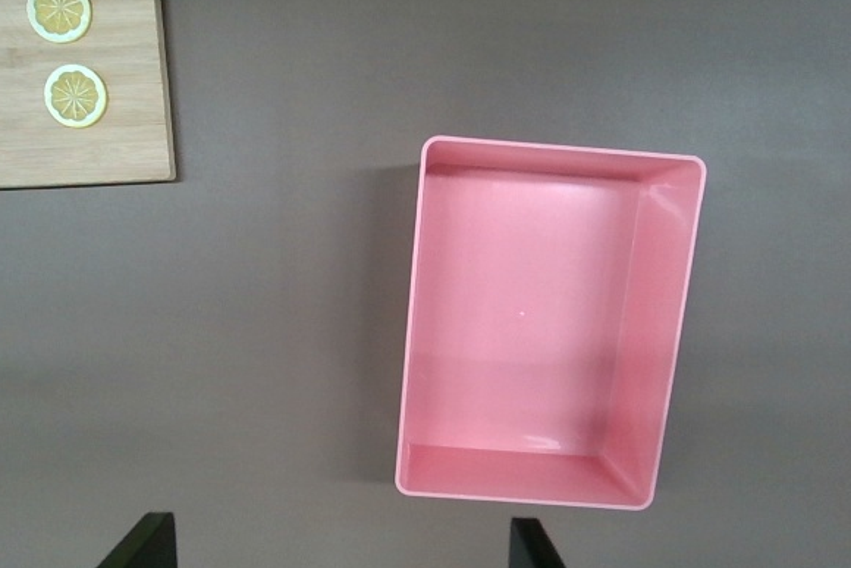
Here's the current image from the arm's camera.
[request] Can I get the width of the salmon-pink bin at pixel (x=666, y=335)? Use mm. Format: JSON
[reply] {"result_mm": 254}
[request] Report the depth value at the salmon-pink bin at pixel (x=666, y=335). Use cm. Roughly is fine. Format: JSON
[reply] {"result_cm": 51}
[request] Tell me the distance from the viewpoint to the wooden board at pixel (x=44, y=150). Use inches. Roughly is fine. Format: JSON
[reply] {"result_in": 22}
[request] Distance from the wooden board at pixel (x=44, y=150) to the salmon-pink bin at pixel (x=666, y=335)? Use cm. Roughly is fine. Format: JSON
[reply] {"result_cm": 63}
